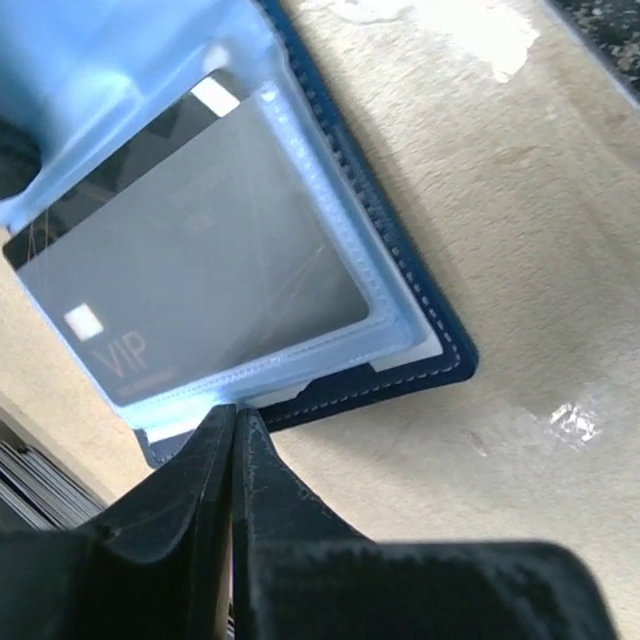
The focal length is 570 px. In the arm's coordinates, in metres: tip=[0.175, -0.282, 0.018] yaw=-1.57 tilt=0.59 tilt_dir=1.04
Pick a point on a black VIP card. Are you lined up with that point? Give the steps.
Black VIP card: pixel (184, 274)
Where the gripper would land: (253, 399)
Error right in the picture ≈ -0.009 m
Error up in the picture ≈ 0.042 m
Picture right, in the arm's axes = (cos(yaw), sin(yaw)) = (cos(-1.57), sin(-1.57)) = (0.001, -1.000)
Picture up, in the arm's axes = (-sin(yaw), cos(yaw)) = (1.000, 0.001)
Move = error right * picture right + error up * picture up = -0.009 * (0.001, -1.000) + 0.042 * (1.000, 0.001) = (0.042, 0.009) m
Target = tip + move = (0.175, -0.282) + (0.042, 0.009) = (0.217, -0.273) m
Distance to move = sqrt(0.042^2 + 0.009^2) = 0.043 m
Lined up (within 0.02 m)? 0.043 >= 0.02, so no
